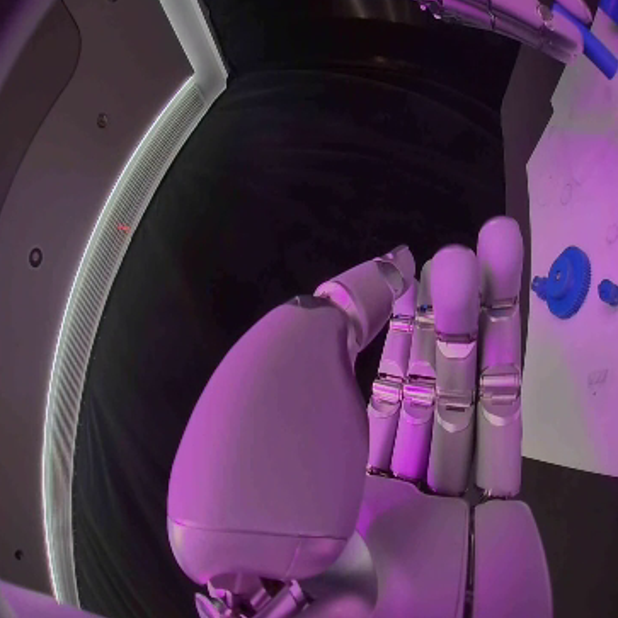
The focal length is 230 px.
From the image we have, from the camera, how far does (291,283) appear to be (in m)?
0.72

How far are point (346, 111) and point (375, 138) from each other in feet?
0.62

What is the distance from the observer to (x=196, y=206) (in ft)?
3.06

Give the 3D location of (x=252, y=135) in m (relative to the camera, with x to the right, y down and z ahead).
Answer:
(-0.273, -0.636, 0.960)

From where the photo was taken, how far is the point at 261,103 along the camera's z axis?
102.1 cm

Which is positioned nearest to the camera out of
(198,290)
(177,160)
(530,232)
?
(530,232)

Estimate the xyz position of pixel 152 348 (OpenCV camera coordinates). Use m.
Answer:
(-0.626, 0.107, 0.812)

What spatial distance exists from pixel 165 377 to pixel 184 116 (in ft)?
3.78

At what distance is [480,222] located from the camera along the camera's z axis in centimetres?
59.4

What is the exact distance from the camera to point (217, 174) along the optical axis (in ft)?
3.13

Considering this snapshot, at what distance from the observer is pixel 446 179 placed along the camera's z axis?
662mm

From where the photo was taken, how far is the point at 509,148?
33.8 cm

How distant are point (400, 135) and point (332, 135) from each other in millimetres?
262

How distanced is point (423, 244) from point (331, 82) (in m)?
0.81

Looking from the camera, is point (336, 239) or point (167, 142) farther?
point (167, 142)

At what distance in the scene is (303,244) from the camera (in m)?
0.74

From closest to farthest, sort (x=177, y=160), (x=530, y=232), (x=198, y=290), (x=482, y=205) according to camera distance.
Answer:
(x=530, y=232), (x=482, y=205), (x=198, y=290), (x=177, y=160)

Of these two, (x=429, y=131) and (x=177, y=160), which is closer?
(x=429, y=131)

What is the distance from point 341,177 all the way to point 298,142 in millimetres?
253

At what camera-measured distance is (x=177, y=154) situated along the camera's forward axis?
1128 mm

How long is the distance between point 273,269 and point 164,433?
615 mm

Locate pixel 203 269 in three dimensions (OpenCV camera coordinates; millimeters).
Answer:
(-395, -121, 828)

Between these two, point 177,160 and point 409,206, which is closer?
point 409,206
